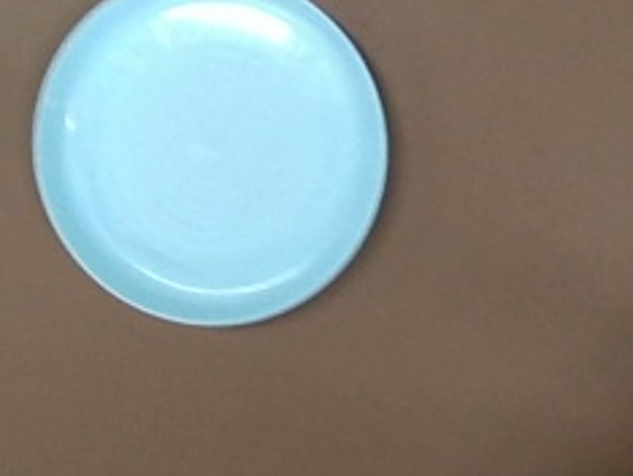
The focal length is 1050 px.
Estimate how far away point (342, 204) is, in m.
0.552
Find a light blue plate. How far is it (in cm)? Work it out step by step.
Location: (209, 133)
Opposite edges: (82, 20), (336, 274)
Span in pixels = √((336 − 82)² + (274 − 20)²) = 359 px
Actual span ≈ 18.8 cm
Distance from the camera = focal length × actual span ÷ span in pixels = 1050 × 18.8 ÷ 359 = 55.0 cm
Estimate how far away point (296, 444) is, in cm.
57.9
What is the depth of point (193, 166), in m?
0.559
